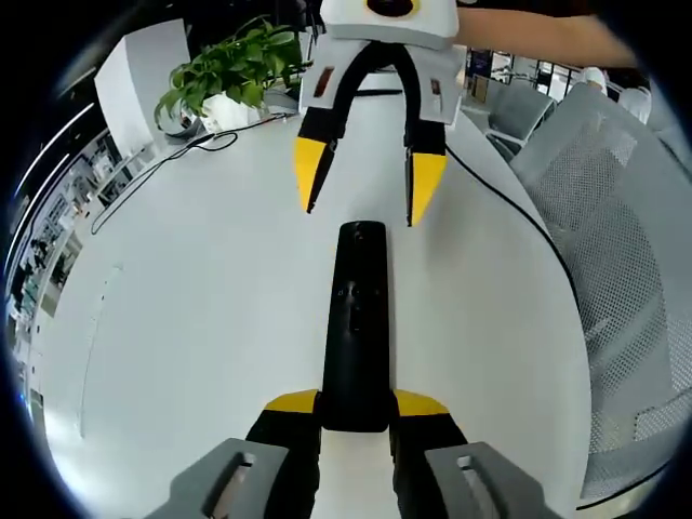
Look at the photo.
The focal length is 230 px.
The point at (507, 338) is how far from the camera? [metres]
Approximately 0.136 metres

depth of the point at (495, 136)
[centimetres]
Approximately 95.7 centimetres

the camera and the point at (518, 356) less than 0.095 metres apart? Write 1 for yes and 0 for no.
0

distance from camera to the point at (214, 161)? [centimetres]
Approximately 34.1 centimetres

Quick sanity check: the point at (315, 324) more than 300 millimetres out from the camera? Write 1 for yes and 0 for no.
0

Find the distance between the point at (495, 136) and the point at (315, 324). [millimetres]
Approximately 1428 millimetres

